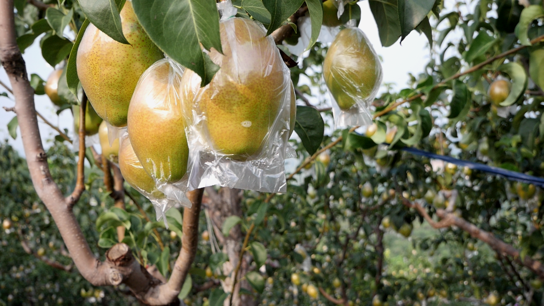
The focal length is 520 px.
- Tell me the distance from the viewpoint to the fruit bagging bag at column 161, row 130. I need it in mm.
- 422 mm
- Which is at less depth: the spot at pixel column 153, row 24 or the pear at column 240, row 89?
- The spot at pixel column 153, row 24
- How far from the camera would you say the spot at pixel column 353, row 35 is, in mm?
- 632 mm
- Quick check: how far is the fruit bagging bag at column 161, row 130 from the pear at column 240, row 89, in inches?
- 3.0 in
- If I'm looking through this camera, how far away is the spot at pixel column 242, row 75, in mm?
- 398 mm
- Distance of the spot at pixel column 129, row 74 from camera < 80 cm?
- Yes
